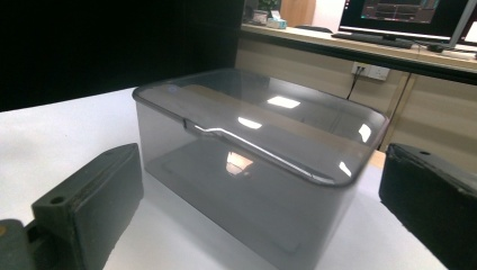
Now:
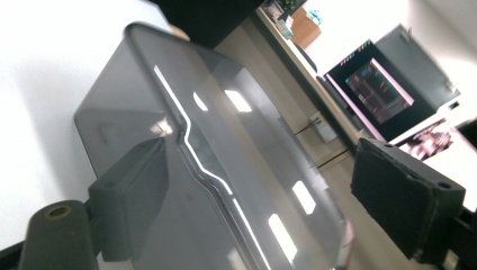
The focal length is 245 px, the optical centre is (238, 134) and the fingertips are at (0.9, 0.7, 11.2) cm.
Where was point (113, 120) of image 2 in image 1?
[170, 158]
